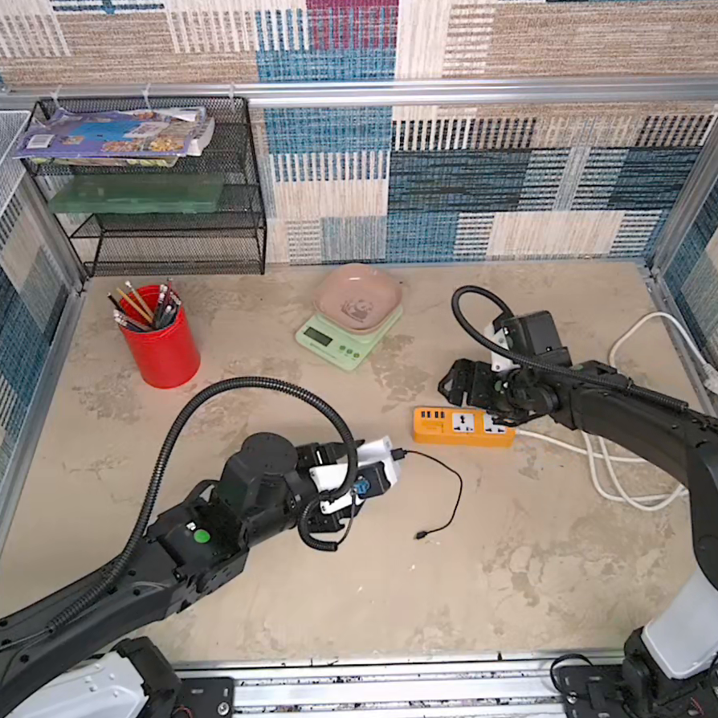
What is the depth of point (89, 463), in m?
0.971
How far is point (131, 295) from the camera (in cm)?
98.4
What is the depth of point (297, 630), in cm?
80.7
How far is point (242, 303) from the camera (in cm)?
117.8
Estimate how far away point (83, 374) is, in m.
1.089
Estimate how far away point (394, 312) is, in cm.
110.4
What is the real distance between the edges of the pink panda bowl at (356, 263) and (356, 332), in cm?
13.5
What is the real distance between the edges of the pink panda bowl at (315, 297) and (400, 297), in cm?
15.7
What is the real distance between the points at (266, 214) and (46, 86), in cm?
41.1
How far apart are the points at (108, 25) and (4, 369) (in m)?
0.571
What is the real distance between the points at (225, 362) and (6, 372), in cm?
35.9
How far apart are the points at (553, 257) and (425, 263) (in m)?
0.269
